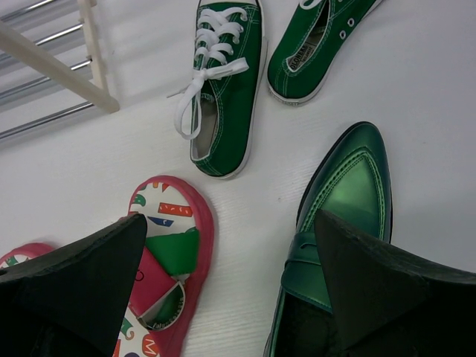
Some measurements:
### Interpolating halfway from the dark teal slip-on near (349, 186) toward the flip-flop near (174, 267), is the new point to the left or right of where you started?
left

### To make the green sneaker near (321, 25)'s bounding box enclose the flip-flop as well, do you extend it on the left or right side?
left

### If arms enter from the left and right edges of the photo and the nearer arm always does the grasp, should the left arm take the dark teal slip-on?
no

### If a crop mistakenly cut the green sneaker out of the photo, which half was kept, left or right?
left

